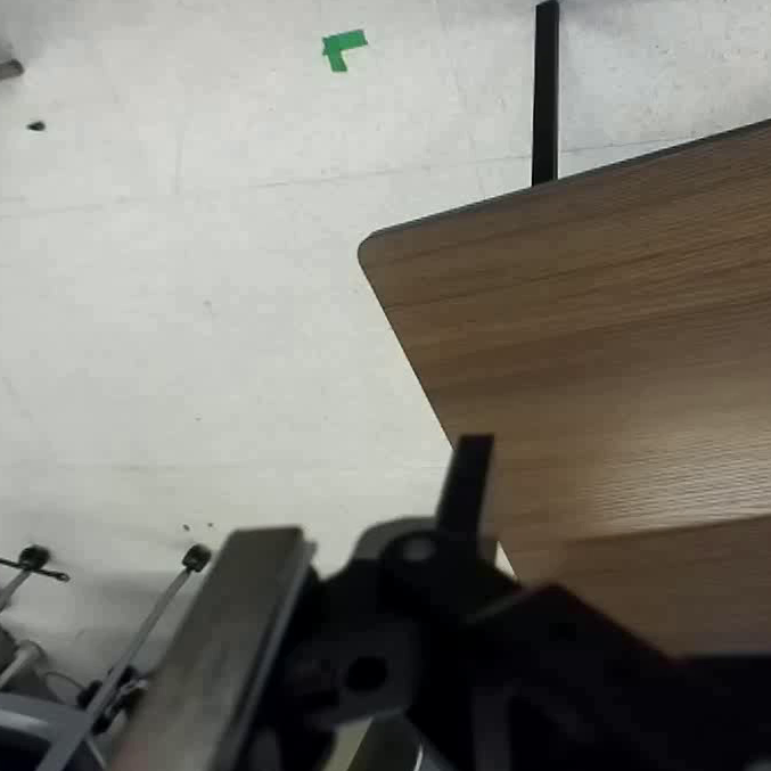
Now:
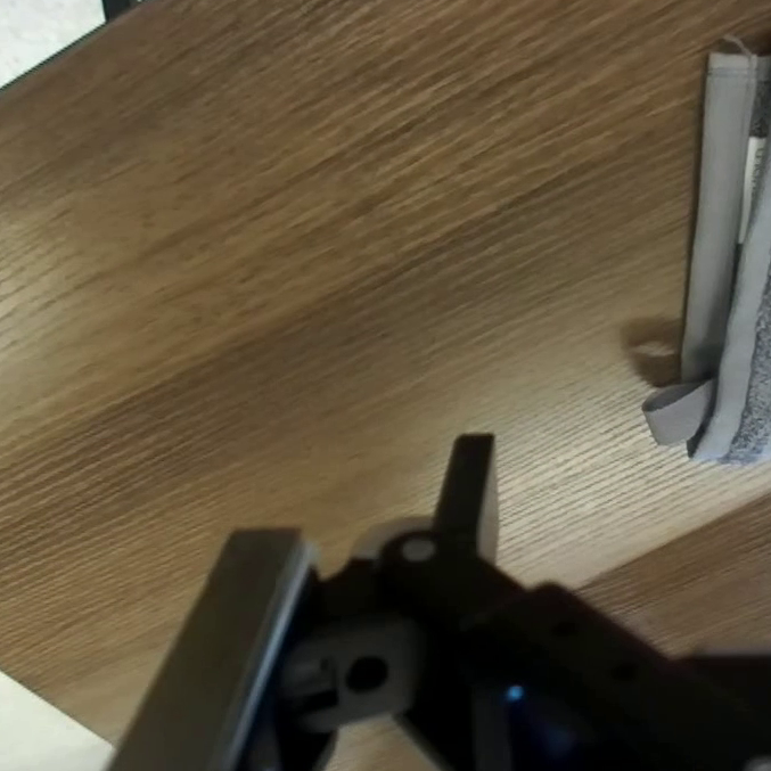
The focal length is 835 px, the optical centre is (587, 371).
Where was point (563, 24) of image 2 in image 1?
out of view
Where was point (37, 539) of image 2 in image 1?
[508, 390]
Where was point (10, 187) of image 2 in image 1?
[585, 214]
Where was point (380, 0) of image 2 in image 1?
out of view
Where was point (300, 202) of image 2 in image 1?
[720, 253]
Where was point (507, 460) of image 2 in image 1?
out of view
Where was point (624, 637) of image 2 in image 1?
on the gripper
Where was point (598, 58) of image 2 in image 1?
out of view
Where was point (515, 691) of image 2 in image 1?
on the gripper
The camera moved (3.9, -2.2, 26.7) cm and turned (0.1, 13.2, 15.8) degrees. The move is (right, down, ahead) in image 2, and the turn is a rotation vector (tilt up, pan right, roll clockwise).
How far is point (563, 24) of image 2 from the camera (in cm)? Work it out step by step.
In image 1: out of view, so can't triangulate
Depth ≈ 27.5 cm
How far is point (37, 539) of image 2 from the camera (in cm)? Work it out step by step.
In image 1: (508, 390)
Lens distortion: small
Without the rotation = (508, 390) rotated by (-0.1, -13.2, -15.8) degrees = (317, 442)
Disparity in x = 317 - 37 = 280 px
Pixels from centre = 317 - 587 = -270 px
Depth = (focal length × move right - pixels from centre × move ahead) / disparity = (835 × 3.9 - (-270) × 26.7) / 280 = (3256.5 - (-7209)) / 280 = 10465.5 / 280 = 37.4 cm
